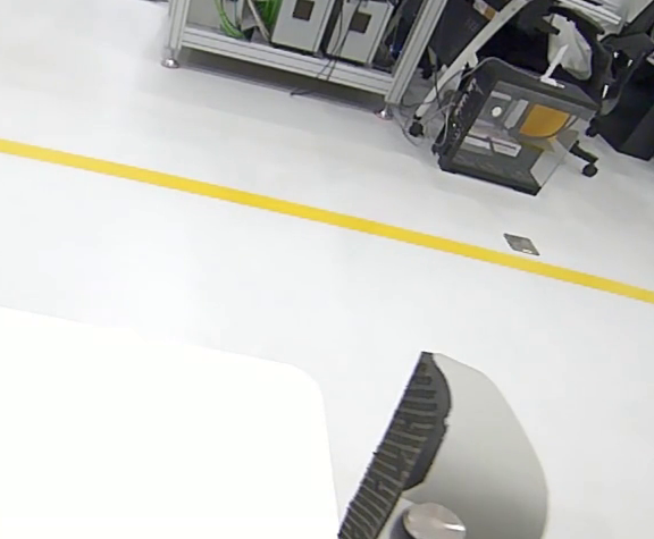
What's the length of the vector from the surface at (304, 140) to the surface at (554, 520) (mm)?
1770 mm
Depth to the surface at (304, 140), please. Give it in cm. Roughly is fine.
255 cm
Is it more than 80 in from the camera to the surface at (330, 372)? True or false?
False
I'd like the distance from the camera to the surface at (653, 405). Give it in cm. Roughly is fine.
190 cm
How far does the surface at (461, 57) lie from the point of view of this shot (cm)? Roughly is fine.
282 cm
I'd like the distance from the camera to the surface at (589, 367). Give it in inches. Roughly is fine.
77 in
